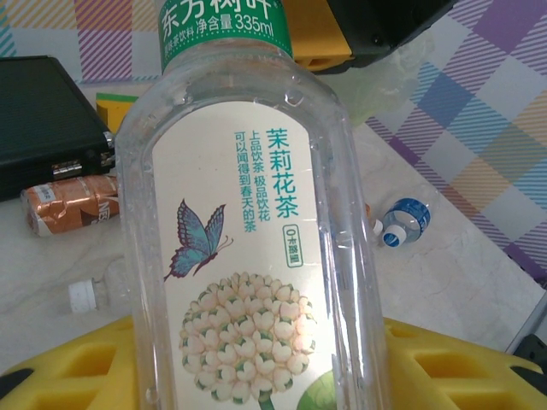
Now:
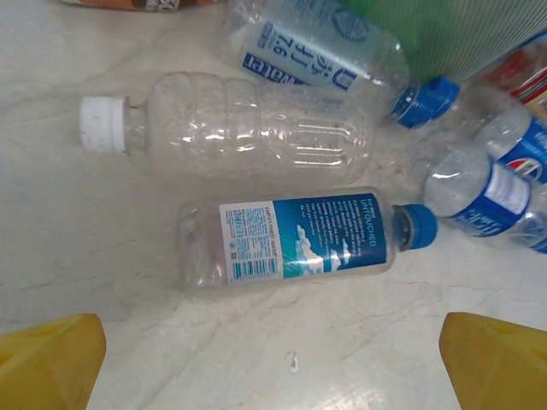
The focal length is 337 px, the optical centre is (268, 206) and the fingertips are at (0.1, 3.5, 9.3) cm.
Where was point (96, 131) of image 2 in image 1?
[79, 301]
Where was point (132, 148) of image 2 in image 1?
[99, 304]
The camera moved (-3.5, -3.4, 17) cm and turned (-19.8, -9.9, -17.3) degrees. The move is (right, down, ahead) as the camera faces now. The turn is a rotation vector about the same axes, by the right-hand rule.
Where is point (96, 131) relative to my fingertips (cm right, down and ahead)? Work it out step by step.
Same point in image 1: (79, 301)
Lens distortion: small
With the camera's turn undone = (79, 301) rotated by (19.8, 9.9, 17.3) degrees = (149, 134)
Shift in x = 149 − 96 = 53 px
Pixels from centre = 149 − 268 = -119 px
Depth = (focal length × move right − pixels from centre × move ahead) / shift = (337 × (-3.5) − (-119) × 17) / 53 = (-1179.5 − (-2023)) / 53 = 843.5 / 53 = 15.9 cm
Right of the camera ≈ -8.3 cm
Down from the camera ≈ -3.6 cm
From the fingertips = (right, down, depth) − fingertips = (-8.3, -3.6, 15.9) − (0.1, 3.5, 9.3) = (-8.4, -7.1, 6.6) cm
Between the fingers? no
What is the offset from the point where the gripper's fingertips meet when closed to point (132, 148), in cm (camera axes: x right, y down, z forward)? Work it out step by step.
Same point in image 1: (99, 304)
Lens distortion: small, but the shift is too small to rely on once the turn is undone
Depth by eye ≈ 17.7 cm
Right of the camera = (x − centre x) × depth / focal length = (132 − 268) × 17.7 / 337 = -7.1 cm
Down from the camera = (y − centre y) × depth / focal length = (148 − 206) × 17.7 / 337 = -3.0 cm
From the fingertips = (right, down, depth) − fingertips = (-7.1, -3.0, 17.7) − (0.1, 3.5, 9.3) = (-7.2, -6.5, 8.4) cm
Between the fingers? no
